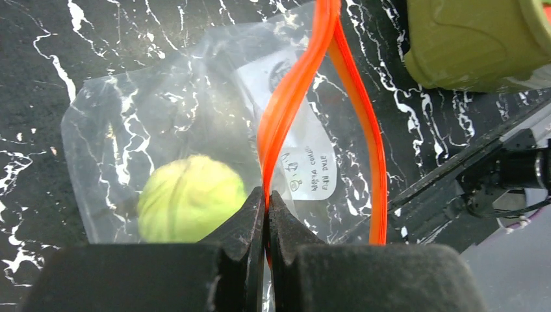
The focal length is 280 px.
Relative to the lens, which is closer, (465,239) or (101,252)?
(101,252)

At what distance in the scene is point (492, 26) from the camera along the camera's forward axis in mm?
285

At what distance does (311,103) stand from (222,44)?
0.418 ft

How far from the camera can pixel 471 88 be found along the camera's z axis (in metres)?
0.395

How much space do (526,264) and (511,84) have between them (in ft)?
1.067

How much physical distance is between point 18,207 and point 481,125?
0.619 m

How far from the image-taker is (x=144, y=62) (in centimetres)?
29.1

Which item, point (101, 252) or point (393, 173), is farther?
point (393, 173)

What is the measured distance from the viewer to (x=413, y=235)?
40.0 cm

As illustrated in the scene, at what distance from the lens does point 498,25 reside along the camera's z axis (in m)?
0.279

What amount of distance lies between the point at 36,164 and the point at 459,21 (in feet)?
1.517

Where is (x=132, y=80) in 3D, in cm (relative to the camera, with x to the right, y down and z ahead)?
(-14.2, -8.0, 28.6)

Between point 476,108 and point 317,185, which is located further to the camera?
point 476,108

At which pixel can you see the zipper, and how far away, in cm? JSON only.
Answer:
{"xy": [289, 107], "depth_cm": 12.4}

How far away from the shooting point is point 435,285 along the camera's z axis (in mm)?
31

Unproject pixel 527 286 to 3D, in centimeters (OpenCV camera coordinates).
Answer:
(44.0, 21.9, 47.5)

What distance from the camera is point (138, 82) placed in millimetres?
288

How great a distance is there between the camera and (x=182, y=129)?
0.984 ft
